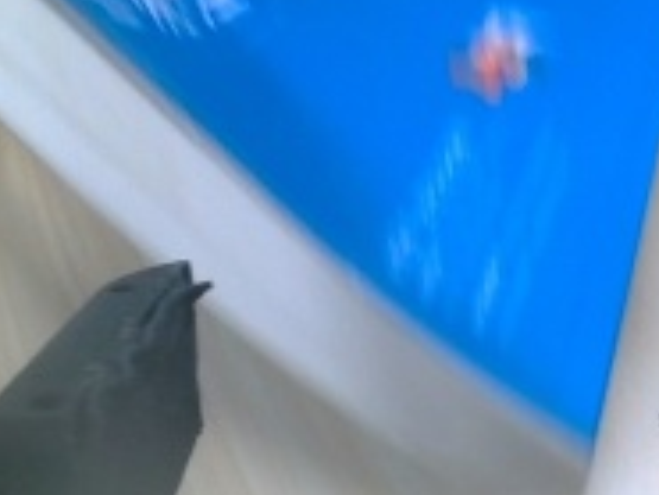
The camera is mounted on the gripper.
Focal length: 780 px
(1) Pixel (122, 414) — depth?
A) 3.0 inches
B) 4.6 inches
Solution: A) 3.0 inches
(2) Pixel (208, 486) — depth?
A) 8.3 inches
B) 2.5 inches
C) 4.6 inches
D) 15.2 inches
Solution: A) 8.3 inches
(3) Pixel (144, 293) — depth?
A) 5.8 inches
B) 3.7 inches
Solution: B) 3.7 inches
(4) Pixel (251, 493) — depth?
A) 8.2 inches
B) 4.1 inches
C) 2.0 inches
Solution: A) 8.2 inches
(5) Pixel (635, 486) — depth?
A) 3.8 inches
B) 7.3 inches
C) 14.2 inches
Solution: B) 7.3 inches
(6) Pixel (23, 8) — depth?
A) 6.5 inches
B) 11.5 inches
Solution: A) 6.5 inches
(7) From the camera, how far is pixel (343, 457)?
A) 8.2 inches
B) 4.7 inches
C) 25.0 inches
D) 14.3 inches
Solution: A) 8.2 inches
(8) Tell me the distance between pixel (208, 486) and pixel (635, 486).
A) 7.6 inches
B) 4.4 inches
Solution: B) 4.4 inches
